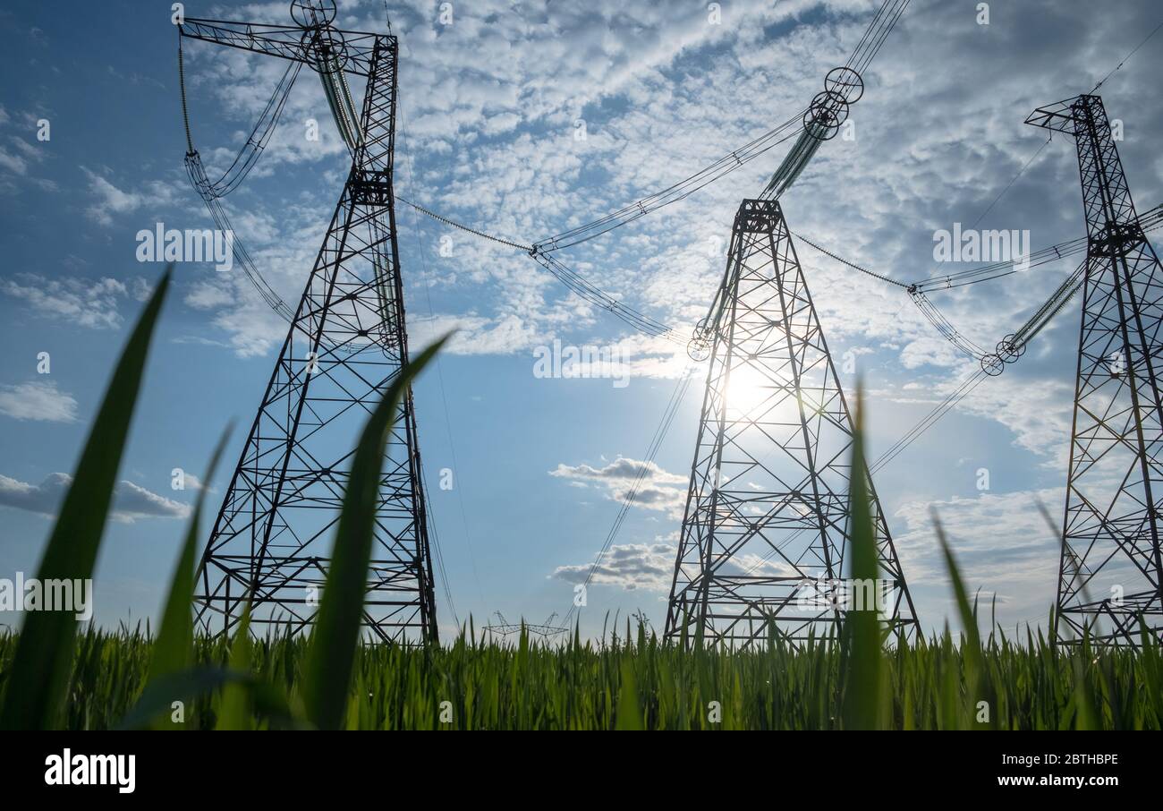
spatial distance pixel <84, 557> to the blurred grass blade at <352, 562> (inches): 4
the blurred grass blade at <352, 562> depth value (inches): 11
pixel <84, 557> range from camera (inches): 12
